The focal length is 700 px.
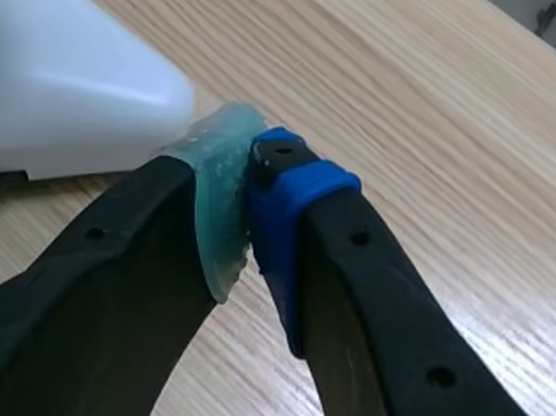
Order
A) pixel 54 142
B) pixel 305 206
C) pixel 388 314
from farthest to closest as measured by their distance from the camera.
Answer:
pixel 54 142, pixel 305 206, pixel 388 314

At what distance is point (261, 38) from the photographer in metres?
0.344

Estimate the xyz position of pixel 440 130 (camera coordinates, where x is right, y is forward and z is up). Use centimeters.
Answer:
(7.9, 33.5, 3.8)

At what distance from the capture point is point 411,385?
0.221ft

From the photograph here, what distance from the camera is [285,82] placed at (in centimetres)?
33.5

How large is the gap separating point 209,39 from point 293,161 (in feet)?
0.802

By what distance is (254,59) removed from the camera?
13.30 inches

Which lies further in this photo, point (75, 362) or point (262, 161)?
point (262, 161)

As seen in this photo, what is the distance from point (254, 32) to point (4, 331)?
0.290 m

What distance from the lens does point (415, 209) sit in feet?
1.033

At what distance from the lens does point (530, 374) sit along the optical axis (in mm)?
290

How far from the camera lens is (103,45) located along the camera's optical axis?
0.887 ft

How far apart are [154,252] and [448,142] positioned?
258 millimetres

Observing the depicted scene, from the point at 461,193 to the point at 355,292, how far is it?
0.254m

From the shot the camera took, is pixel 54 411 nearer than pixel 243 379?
Yes

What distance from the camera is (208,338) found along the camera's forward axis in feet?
0.913

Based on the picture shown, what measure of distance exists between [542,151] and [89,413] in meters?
0.301

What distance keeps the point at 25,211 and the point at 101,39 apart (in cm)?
7.8

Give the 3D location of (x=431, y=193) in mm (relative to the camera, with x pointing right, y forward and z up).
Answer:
(71, 320, 7)

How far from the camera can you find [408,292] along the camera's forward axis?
8.0 cm

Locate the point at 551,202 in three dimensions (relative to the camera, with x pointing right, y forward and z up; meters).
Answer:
(0.131, 0.326, 0.003)

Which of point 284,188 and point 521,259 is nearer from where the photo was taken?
point 284,188

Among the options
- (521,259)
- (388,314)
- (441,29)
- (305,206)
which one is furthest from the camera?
(441,29)
